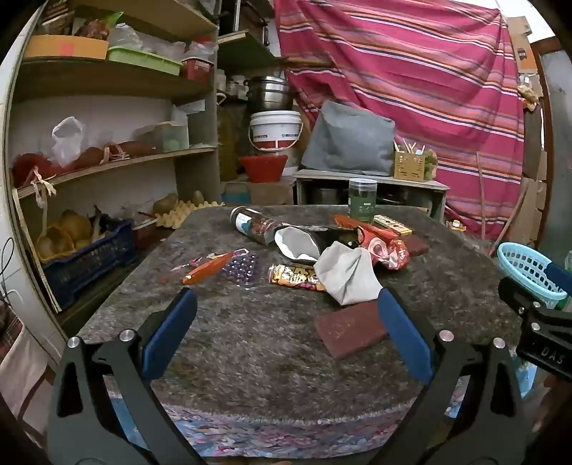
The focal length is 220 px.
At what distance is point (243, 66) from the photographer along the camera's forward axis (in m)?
1.131

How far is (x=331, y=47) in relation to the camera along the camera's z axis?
102.6 centimetres

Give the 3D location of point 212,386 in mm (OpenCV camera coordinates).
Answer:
(-69, 148, 160)

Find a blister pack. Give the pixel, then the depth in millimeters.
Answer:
(242, 268), 347 millimeters

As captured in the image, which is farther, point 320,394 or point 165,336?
point 320,394

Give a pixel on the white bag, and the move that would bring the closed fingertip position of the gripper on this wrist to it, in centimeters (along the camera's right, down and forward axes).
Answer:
(345, 274), offset (7.2, 2.2, 12.9)

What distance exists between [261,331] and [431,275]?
279 mm

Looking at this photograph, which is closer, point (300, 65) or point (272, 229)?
point (272, 229)

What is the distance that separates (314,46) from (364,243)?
54.52 inches

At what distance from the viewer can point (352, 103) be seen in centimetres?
112.9

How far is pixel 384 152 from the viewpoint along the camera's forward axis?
0.945 metres

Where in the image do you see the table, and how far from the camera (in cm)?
[250, 340], 21.8 cm

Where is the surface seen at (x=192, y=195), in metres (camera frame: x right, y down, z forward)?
(-0.470, -0.160, 1.031)

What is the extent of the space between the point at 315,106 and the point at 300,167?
1.405 ft

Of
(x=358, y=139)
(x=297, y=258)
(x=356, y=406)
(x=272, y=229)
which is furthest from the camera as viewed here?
(x=358, y=139)

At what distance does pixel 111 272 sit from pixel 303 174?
34.21 inches

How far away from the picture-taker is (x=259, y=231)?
0.435 meters

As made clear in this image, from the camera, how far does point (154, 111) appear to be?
77.2 centimetres

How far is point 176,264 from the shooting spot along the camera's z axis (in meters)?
0.368

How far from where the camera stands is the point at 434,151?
1123 millimetres
